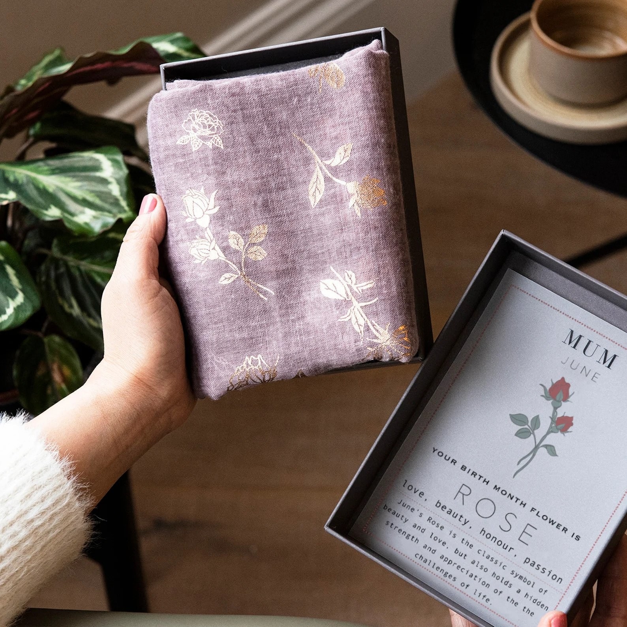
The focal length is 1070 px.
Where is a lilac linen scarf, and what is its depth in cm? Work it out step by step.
Position in the image: (286, 221)
Edges: (276, 73), (293, 374)
Size in the image = √((293 - 276)² + (374 - 73)²) = 301 px
True size ≈ 17.1 cm
Depth = focal length · true size / size in the image = 1070 · 17.1 / 301 = 60.8 cm
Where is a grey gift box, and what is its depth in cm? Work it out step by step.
Position in the image: (402, 130)
Edges: (276, 45), (432, 344)
Size in the image = √((432 - 276)² + (344 - 45)²) = 337 px
True size ≈ 19.7 cm
Depth = focal length · true size / size in the image = 1070 · 19.7 / 337 = 62.5 cm
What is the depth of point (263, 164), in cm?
60.6
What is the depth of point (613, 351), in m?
0.601
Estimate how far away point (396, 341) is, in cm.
59.7
